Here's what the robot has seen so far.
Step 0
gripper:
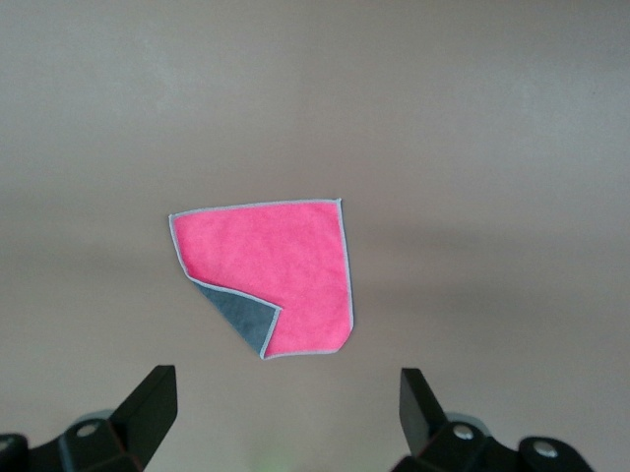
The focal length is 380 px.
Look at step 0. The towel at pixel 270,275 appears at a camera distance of 55.3 centimetres.
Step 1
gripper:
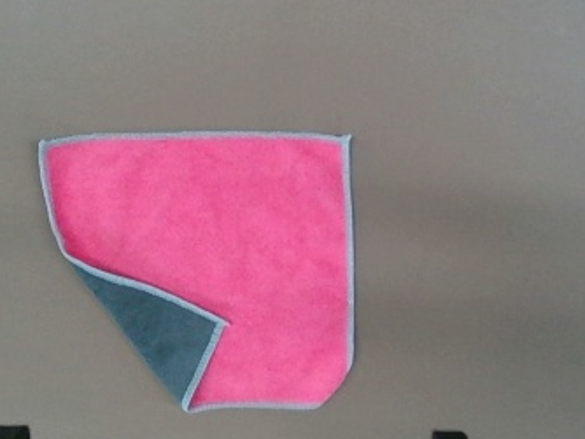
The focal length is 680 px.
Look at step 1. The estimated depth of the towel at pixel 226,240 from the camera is 54.3 centimetres.
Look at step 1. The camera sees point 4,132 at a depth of 51.7 centimetres.
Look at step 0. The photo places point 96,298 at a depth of 56.2 centimetres.
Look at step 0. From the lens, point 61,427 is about 61.6 centimetres away.
